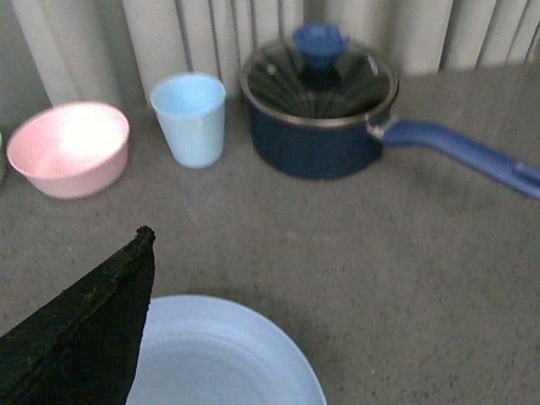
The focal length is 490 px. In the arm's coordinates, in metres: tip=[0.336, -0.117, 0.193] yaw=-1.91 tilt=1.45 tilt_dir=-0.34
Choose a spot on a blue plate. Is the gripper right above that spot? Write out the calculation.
Blue plate: at (221, 368)
Spot straight below the gripper: below the image
Error right in the image ~ -0.080 m
Error up in the image ~ 0.124 m
Image right, in the arm's axes = (cos(yaw), sin(yaw)) = (cos(-1.91), sin(-1.91)) = (-0.333, -0.943)
Image up, in the arm's axes = (-sin(yaw), cos(yaw)) = (0.943, -0.333)
Move = error right * image right + error up * image up = -0.080 * (-0.333, -0.943) + 0.124 * (0.943, -0.333) = (0.144, 0.034) m
New position = tip + move = (0.336, -0.117) + (0.144, 0.034) = (0.480, -0.083) m
Length of the move = sqrt(0.144**2 + 0.034**2) = 0.148 m
Lined up (within 0.02 m)? 0.148 >= 0.02, so no
